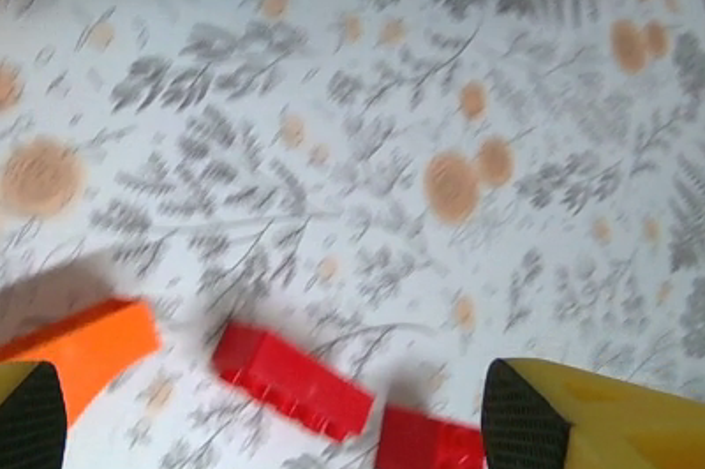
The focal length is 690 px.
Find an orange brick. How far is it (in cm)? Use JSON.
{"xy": [69, 351], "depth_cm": 22.9}
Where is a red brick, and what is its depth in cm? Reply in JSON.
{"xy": [293, 381], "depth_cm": 27.3}
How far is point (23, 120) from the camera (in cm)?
26.4
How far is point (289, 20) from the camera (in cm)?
33.7
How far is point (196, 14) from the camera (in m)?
0.310
